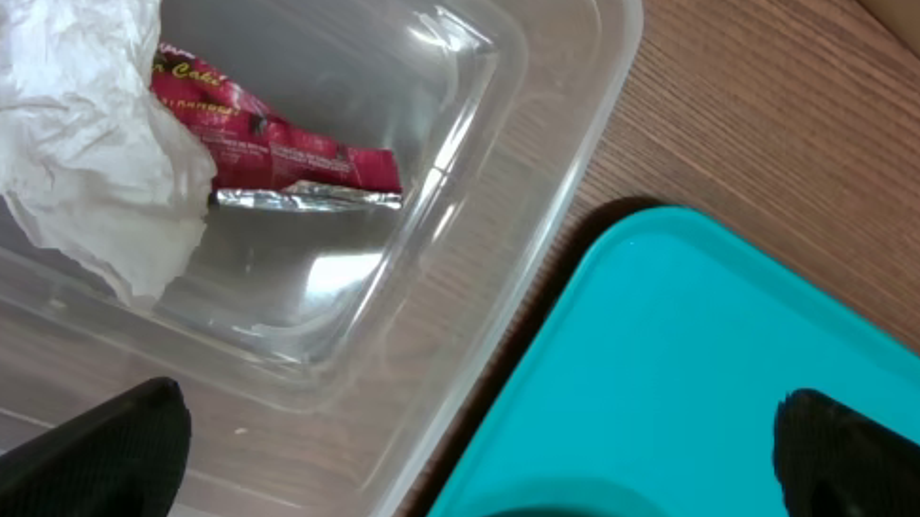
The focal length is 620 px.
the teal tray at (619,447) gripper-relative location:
6.9 centimetres to the right, 17.9 centimetres down and 15.2 centimetres forward.
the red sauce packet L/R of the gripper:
Left.
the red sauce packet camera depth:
21.7 centimetres.
